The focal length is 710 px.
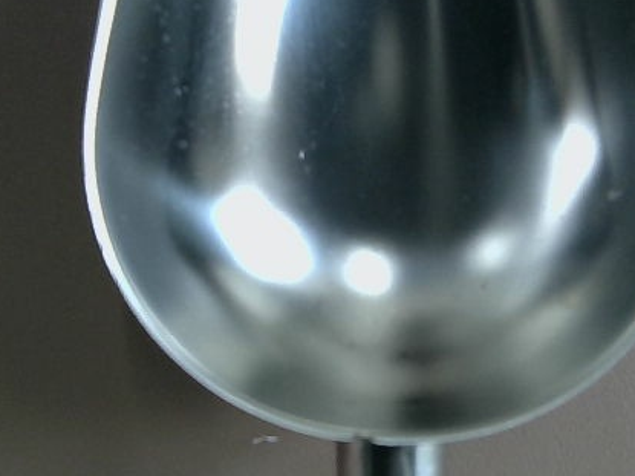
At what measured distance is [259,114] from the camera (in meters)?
0.135

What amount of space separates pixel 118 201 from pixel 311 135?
1.49 inches

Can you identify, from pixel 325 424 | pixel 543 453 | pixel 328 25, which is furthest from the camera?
pixel 543 453

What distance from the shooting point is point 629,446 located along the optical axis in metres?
0.157

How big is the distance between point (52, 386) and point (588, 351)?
0.115m

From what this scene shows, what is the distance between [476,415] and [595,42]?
7.3 cm

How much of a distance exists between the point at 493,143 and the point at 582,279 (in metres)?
0.030

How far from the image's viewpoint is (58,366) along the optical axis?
161 mm

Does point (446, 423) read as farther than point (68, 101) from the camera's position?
No

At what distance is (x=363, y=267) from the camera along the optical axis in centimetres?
13.4

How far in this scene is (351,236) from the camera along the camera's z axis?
0.135 m

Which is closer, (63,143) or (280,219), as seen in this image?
(280,219)

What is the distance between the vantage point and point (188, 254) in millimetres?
129

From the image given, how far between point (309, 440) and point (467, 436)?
5.3cm

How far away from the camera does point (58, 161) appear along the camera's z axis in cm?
15.6

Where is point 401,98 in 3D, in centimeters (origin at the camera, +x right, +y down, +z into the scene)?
(1.6, -2.7, 13.8)

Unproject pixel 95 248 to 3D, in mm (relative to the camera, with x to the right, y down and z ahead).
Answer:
(-49, 2, 158)

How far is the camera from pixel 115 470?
0.163m

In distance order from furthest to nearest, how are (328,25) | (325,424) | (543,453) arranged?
1. (543,453)
2. (328,25)
3. (325,424)

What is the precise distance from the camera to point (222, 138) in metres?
0.133

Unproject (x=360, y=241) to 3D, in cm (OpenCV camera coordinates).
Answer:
(0.8, 0.1, 13.5)

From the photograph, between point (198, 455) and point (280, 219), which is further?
point (198, 455)

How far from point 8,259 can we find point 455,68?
0.344 feet
